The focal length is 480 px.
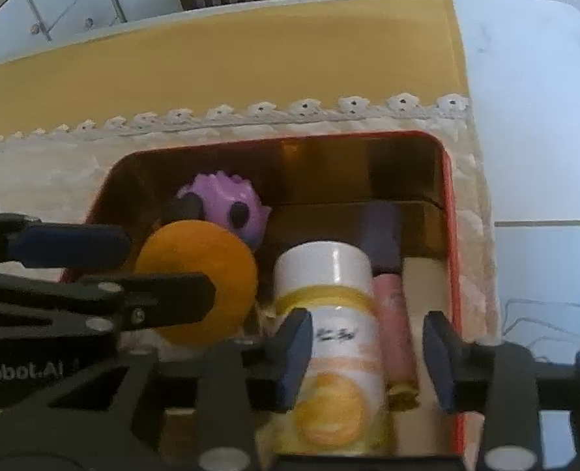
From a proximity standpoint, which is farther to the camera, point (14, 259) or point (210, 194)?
point (210, 194)

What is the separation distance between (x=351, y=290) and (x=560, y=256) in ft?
0.404

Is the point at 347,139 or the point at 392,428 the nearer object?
the point at 392,428

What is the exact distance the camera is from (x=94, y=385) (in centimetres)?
8.2

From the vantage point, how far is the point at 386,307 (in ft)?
0.670

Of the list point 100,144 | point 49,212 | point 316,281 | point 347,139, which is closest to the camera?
point 316,281

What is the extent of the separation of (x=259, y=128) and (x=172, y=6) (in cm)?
106.7

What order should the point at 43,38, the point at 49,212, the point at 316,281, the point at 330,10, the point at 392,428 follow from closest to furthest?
the point at 392,428, the point at 316,281, the point at 49,212, the point at 330,10, the point at 43,38

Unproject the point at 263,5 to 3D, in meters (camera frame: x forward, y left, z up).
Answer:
(0.462, 0.034, 0.235)

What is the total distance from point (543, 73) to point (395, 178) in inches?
7.04

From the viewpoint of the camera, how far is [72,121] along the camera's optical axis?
1.392 feet

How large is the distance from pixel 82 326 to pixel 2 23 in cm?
101.9

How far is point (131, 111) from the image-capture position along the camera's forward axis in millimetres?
403

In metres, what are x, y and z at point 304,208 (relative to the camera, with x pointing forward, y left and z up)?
(0.271, -0.008, 0.015)

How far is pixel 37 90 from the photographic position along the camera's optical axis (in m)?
0.491

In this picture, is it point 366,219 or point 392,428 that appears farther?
point 366,219

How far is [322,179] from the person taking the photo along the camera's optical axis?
0.255m

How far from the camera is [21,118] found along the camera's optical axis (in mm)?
463

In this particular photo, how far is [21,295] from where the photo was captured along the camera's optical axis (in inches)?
4.38

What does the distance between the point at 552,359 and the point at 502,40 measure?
0.890 ft

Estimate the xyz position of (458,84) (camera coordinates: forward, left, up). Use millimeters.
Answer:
(324, -120, 110)

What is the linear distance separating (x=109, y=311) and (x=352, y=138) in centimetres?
14.7

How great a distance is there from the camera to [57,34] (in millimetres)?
995
